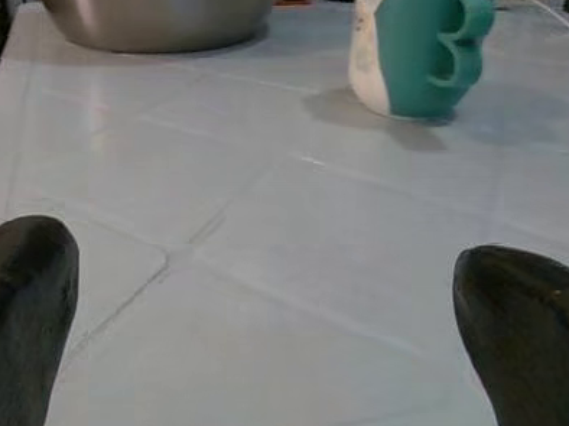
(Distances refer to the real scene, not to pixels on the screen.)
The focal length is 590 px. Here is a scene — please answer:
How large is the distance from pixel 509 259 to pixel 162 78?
1.243ft

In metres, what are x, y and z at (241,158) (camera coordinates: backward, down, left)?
(-0.318, -0.030, 0.023)

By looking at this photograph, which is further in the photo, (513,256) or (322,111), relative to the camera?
(322,111)

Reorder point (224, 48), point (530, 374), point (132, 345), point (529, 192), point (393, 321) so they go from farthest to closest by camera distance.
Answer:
point (224, 48) → point (529, 192) → point (393, 321) → point (132, 345) → point (530, 374)

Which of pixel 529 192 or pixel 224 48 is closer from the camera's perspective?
pixel 529 192

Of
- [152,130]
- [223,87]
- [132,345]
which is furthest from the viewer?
[223,87]

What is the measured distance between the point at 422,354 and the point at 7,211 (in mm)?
188

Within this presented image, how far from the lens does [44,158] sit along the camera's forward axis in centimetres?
31.0

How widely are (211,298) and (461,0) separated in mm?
214

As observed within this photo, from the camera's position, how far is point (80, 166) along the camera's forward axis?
30.2 cm

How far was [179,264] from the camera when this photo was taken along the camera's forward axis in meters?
0.23

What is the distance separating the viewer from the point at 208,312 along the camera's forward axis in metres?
0.20

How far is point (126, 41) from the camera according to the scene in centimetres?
49.0

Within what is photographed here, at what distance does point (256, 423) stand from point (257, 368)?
2.1 cm

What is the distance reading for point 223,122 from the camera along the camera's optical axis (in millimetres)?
362

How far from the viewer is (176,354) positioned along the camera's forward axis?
0.603ft

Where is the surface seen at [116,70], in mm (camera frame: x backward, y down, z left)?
(-456, -113, 133)

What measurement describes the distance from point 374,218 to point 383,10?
0.459ft

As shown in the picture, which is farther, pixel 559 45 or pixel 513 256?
pixel 559 45

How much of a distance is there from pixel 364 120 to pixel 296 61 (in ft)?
0.46

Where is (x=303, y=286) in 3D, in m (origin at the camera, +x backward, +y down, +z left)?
(-0.220, 0.027, -0.007)

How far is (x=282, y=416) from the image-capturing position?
16.6 cm

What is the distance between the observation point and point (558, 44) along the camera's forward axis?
1.941 ft
